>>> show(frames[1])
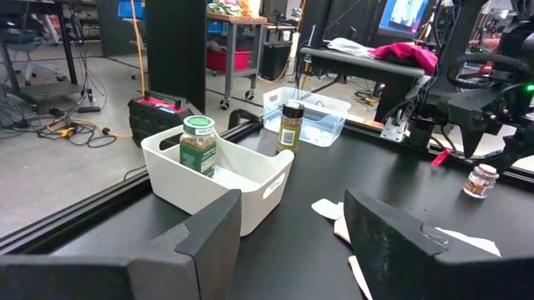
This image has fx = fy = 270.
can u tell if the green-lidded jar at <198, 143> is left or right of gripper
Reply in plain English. From what I can see, left.
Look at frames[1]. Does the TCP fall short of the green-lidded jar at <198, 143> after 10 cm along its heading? yep
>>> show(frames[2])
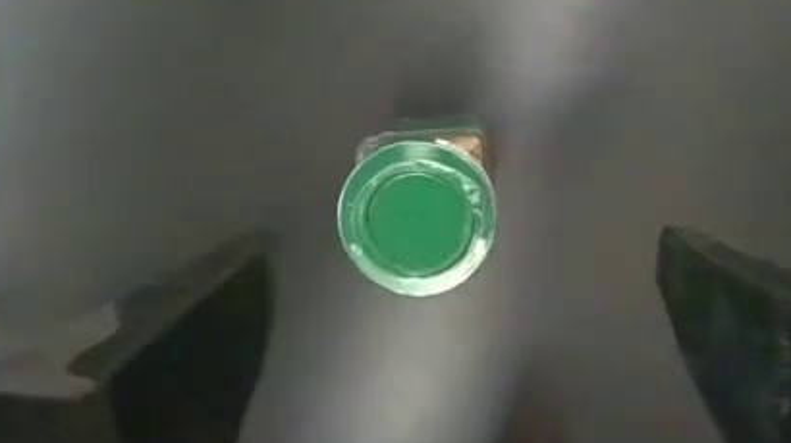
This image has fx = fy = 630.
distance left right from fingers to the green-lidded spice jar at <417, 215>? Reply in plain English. Looks like 0.9 cm left.
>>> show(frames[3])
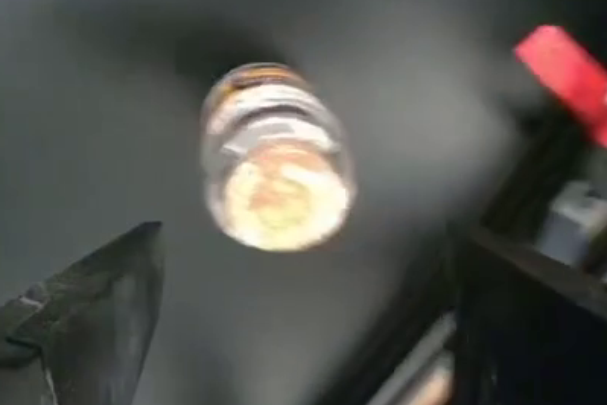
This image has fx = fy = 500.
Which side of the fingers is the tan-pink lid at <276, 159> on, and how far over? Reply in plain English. From here, 0.9 cm left.
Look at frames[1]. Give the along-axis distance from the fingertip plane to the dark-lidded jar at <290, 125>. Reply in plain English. 43.1 cm more.
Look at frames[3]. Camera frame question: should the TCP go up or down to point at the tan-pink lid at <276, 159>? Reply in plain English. Nudge it up.
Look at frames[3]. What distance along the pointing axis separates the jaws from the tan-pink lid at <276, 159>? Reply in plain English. Looks like 1.4 cm.
